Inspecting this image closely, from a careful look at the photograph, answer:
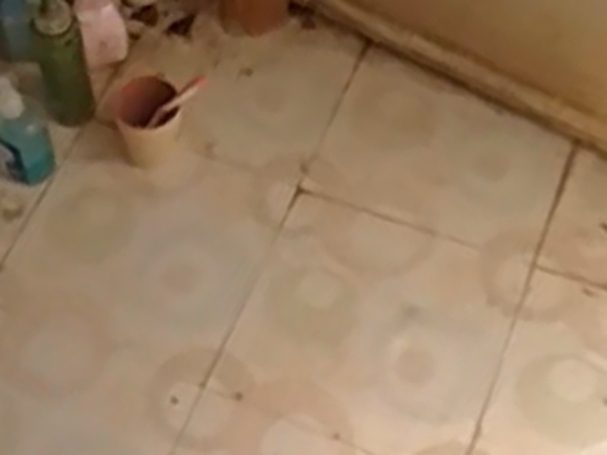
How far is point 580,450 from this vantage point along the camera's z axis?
4.291 feet

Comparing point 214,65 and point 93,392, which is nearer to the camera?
point 93,392

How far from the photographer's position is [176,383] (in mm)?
1342

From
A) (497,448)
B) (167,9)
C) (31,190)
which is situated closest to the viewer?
(497,448)

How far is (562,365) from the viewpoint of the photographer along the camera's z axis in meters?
1.367

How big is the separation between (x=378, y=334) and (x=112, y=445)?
327 mm

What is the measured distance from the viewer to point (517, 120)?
4.993 feet

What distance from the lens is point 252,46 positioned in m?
1.585

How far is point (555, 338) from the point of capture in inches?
54.37

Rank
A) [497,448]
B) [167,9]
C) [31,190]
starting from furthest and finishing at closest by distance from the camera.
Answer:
[167,9] → [31,190] → [497,448]

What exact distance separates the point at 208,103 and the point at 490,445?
1.808 feet

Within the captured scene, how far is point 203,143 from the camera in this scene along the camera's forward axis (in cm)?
150.2

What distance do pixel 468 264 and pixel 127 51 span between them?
526 millimetres

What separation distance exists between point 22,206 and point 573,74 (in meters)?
0.678

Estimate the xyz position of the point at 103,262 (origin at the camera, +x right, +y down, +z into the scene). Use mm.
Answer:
(-243, 43, 1421)

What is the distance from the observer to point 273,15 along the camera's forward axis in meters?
1.594

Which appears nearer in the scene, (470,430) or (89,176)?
(470,430)

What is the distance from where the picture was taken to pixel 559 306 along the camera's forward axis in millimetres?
1397

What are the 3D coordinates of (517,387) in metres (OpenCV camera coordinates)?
(0.233, 0.176, 1.357)

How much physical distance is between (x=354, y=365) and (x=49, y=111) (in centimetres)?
50.9

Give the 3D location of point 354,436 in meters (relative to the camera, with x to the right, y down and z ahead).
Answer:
(0.053, 0.225, 1.305)

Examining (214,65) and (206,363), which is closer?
(206,363)

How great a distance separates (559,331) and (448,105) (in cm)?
32.8
